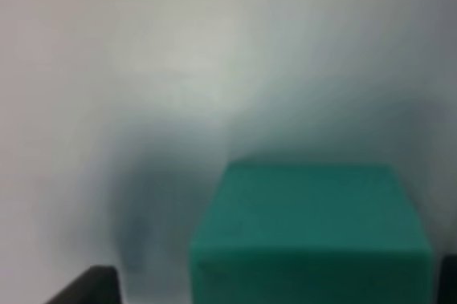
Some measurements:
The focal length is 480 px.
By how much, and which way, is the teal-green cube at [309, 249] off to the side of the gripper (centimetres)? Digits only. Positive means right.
0.5

